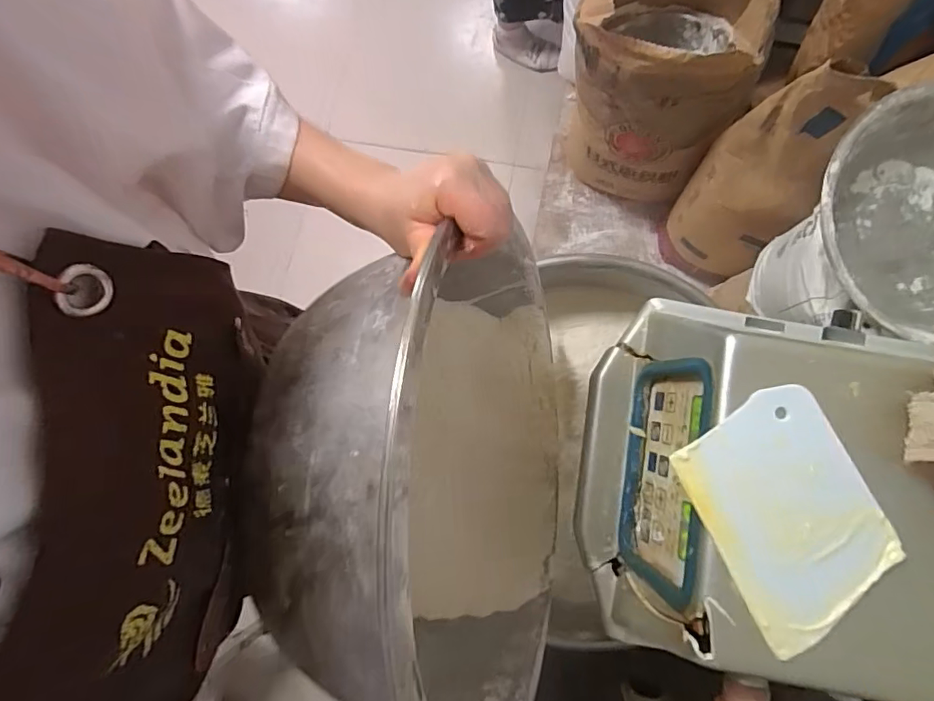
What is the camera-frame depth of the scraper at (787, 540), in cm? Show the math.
Edge pixels: (724, 418), (844, 617)
Real size across the line of sight ≈ 14.3 cm
Size in pixels = √((844 − 724)² + (617 − 418)²) = 232 px
Focal length ≈ 500 px
Distance = focal length × real size / size in pixels = 500 × 14.3 / 232 = 30.8 cm
